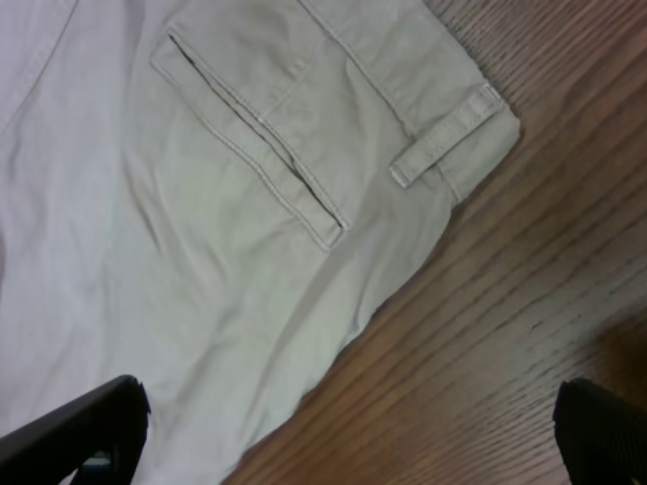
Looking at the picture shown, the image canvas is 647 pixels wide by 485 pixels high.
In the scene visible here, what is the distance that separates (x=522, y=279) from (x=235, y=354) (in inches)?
7.05

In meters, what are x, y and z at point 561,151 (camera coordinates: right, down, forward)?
(0.108, -0.042, 0.192)

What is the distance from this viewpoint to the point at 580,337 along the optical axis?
21.0 centimetres

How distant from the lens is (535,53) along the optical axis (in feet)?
0.609

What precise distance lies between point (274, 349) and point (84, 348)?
15.9cm

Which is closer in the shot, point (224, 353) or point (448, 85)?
point (448, 85)

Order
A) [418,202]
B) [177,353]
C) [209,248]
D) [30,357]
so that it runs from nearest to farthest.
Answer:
[418,202], [209,248], [177,353], [30,357]

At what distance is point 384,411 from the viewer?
25.9 centimetres

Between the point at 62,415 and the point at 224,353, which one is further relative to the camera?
the point at 224,353

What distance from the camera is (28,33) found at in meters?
0.276

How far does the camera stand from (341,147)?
226mm

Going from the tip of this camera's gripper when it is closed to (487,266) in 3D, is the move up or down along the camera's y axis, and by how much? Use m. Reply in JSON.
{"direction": "up", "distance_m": 0.023}

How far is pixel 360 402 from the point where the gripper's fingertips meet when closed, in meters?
0.180

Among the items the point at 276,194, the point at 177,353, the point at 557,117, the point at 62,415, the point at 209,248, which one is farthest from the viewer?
the point at 177,353

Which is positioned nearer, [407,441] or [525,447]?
[525,447]

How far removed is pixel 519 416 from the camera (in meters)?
0.231

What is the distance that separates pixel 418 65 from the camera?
0.202 meters

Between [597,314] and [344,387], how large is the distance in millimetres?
145

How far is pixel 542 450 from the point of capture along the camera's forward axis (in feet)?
0.759

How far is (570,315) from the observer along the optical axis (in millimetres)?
208

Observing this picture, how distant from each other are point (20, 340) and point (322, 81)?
31.4 centimetres

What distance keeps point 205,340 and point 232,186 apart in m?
0.105

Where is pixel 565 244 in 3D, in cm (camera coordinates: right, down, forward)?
(11.6, 0.1, 20.1)

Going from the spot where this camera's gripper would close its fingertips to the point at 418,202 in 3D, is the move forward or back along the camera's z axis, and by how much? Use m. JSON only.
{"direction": "forward", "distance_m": 0.124}

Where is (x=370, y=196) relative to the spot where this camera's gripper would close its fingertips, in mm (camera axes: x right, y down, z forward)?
(19, -59, 132)

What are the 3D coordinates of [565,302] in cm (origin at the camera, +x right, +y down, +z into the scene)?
(11.9, 3.0, 20.8)

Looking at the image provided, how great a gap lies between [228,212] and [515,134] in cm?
16.1
